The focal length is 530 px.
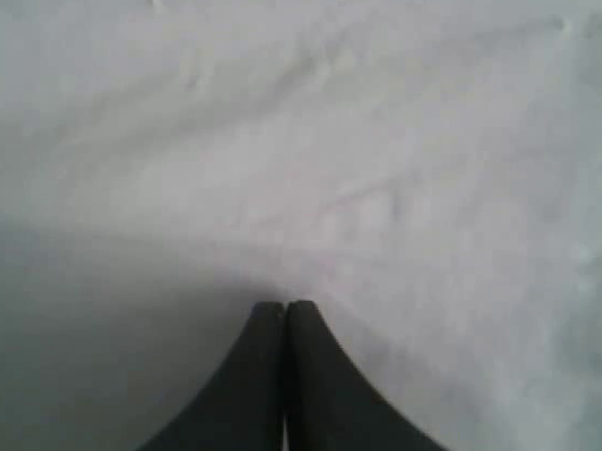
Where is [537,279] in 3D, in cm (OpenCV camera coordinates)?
(5.8, 1.3, 13.6)

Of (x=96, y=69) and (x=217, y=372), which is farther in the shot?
(x=96, y=69)

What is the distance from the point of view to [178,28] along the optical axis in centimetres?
15.0

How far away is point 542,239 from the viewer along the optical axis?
0.139 m

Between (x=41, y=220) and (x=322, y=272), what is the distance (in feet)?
0.242

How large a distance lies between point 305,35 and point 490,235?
77 mm

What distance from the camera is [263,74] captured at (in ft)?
0.499

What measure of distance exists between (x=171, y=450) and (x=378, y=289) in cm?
8.1

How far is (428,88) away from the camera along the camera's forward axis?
0.151 metres

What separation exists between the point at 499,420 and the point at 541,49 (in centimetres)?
10.0

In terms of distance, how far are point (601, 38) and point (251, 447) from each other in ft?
0.481

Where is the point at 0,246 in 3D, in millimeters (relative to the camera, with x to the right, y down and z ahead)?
(-77, 5, 136)

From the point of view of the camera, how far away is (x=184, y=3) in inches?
5.96

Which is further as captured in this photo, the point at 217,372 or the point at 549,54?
the point at 549,54

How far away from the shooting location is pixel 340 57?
0.502ft

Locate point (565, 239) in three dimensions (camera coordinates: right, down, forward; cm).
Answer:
(6.6, 0.3, 13.8)

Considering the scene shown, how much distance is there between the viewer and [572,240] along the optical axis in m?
0.138

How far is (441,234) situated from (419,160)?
0.021 metres

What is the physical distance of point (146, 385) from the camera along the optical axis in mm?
134

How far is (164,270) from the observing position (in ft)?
0.452
